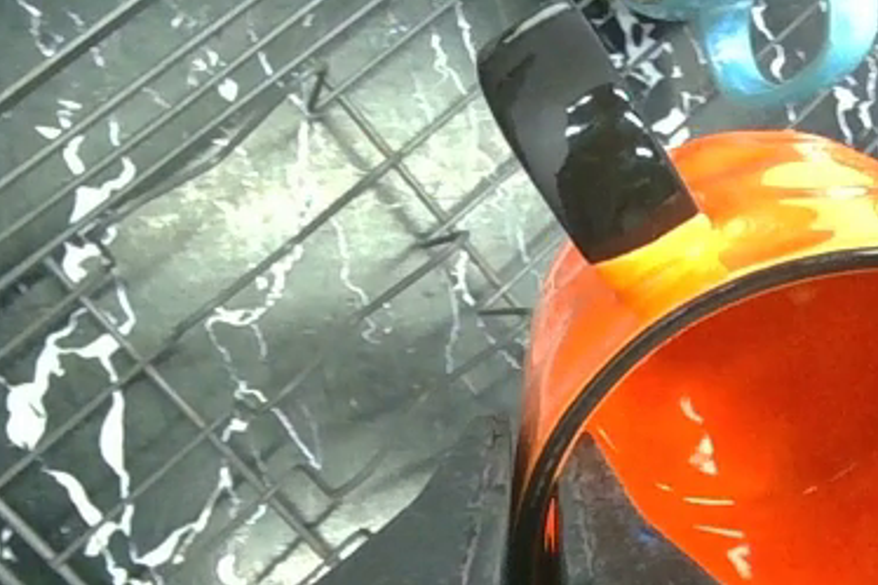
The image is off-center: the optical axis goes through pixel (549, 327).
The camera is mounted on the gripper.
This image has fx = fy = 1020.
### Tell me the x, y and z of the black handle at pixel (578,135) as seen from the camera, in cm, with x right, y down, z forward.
(0.3, -2.2, 11.6)

